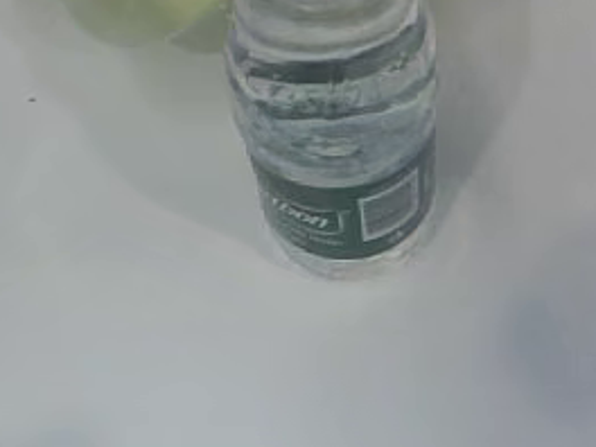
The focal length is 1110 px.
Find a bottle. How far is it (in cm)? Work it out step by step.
Location: (332, 34)
Edge pixels: (226, 46), (434, 46)
Apparent span = 434 - 226 = 208 px
Real span ≈ 5.4 cm
Distance = focal length * real span / apparent span = 1110 * 5.4 / 208 = 28.8 cm
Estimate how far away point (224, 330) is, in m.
0.387
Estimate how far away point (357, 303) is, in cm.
38.9
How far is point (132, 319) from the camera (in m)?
0.389
